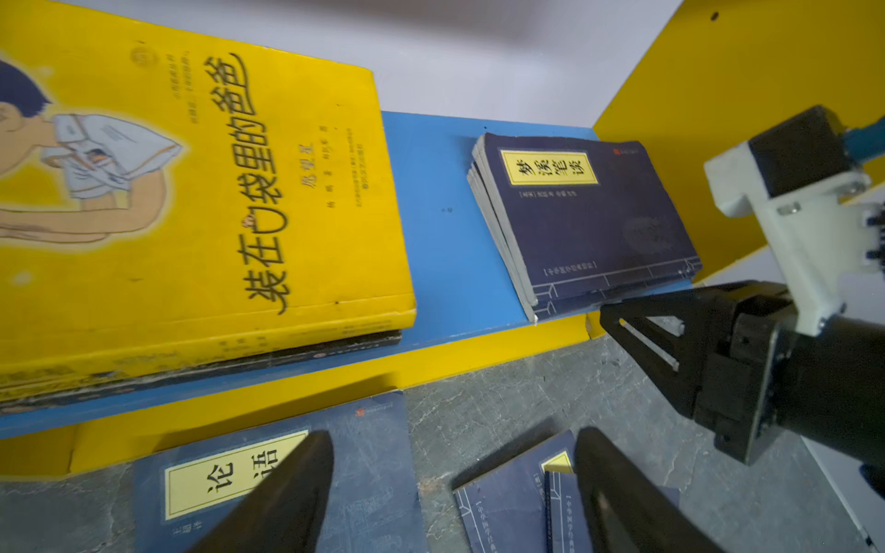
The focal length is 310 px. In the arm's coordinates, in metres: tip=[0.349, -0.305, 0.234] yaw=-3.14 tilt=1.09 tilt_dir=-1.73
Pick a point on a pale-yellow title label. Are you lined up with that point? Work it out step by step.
Pale-yellow title label: pixel (533, 167)
Spot straight below the gripper: (374, 478)
Offset right in the picture ≈ 0.085 m
Offset up in the picture ≈ 0.197 m
Picture right, in the arm's axes = (cos(yaw), sin(yaw)) = (cos(-3.14), sin(-3.14)) = (-1.000, -0.002)
Picture up, in the arm's axes = (-sin(yaw), cos(yaw)) = (0.002, -1.000)
Move = offset right × picture right + offset up × picture up = 0.085 × (-1.000, -0.002) + 0.197 × (0.002, -1.000) = (-0.085, -0.197) m
New position = tip + move = (0.349, -0.305) + (-0.085, -0.197) = (0.264, -0.502) m
Distance to move = √((-0.085)² + (-0.197)²) = 0.215 m
Lined up (within 0.02 m)? 0.215 ≥ 0.02, so no
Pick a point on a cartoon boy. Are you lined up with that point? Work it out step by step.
Cartoon boy: pixel (109, 156)
Spot straight below the gripper: (374, 478)
Offset right in the picture ≈ -0.136 m
Offset up in the picture ≈ 0.092 m
Picture right, in the arm's axes = (cos(yaw), sin(yaw)) = (cos(-3.14), sin(-3.14)) = (-1.000, -0.002)
Picture up, in the arm's axes = (-sin(yaw), cos(yaw)) = (0.002, -1.000)
Move = offset right × picture right + offset up × picture up = -0.136 × (-1.000, -0.002) + 0.092 × (0.002, -1.000) = (0.136, -0.092) m
New position = tip + move = (0.349, -0.305) + (0.136, -0.092) = (0.485, -0.397) m
Distance to move = √(0.136² + (-0.092)²) = 0.164 m
Lined up (within 0.02 m)? 0.164 ≥ 0.02, so no
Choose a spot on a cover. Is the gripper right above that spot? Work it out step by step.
Cover: pixel (189, 482)
Spot straight below the gripper: (374, 478)
Offset right in the picture ≈ -0.130 m
Offset up in the picture ≈ -0.004 m
Picture right, in the arm's axes = (cos(yaw), sin(yaw)) = (cos(-3.14), sin(-3.14)) = (-1.000, -0.002)
Picture up, in the arm's axes = (-sin(yaw), cos(yaw)) = (0.002, -1.000)
Move = offset right × picture right + offset up × picture up = -0.130 × (-1.000, -0.002) + (-0.004) × (0.002, -1.000) = (0.130, 0.004) m
New position = tip + move = (0.349, -0.305) + (0.130, 0.004) = (0.479, -0.301) m
Distance to move = √(0.130² + 0.004²) = 0.130 m
Lined up (within 0.02 m)? 0.130 ≥ 0.02, so no
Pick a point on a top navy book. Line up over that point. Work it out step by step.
Top navy book: pixel (594, 221)
Spot straight below the gripper: (374, 478)
Offset right in the picture ≈ 0.139 m
Offset up in the picture ≈ 0.162 m
Picture right, in the arm's axes = (cos(yaw), sin(yaw)) = (cos(-3.14), sin(-3.14)) = (-1.000, -0.002)
Picture up, in the arm's axes = (-sin(yaw), cos(yaw)) = (0.002, -1.000)
Move = offset right × picture right + offset up × picture up = 0.139 × (-1.000, -0.002) + 0.162 × (0.002, -1.000) = (-0.139, -0.162) m
New position = tip + move = (0.349, -0.305) + (-0.139, -0.162) = (0.210, -0.467) m
Distance to move = √((-0.139)² + (-0.162)²) = 0.213 m
Lined up to begin with (within 0.02 m)? 0.213 ≥ 0.02, so no
